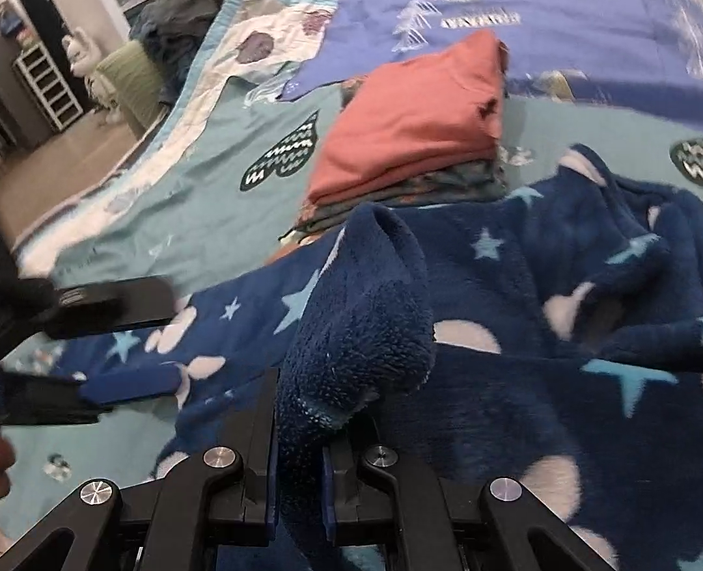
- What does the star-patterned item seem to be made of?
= It seems to be made of soft, fuzzy fleece.
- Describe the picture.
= A black gripper pinches a dark blue fleecy cloth with stars on a teal bedspread, with folded coral-red clothing behind it and another gripper at the left.
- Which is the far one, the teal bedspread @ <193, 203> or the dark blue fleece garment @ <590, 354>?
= teal bedspread
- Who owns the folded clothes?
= The photo can't show who owns the folded clothes, so I can't tell.
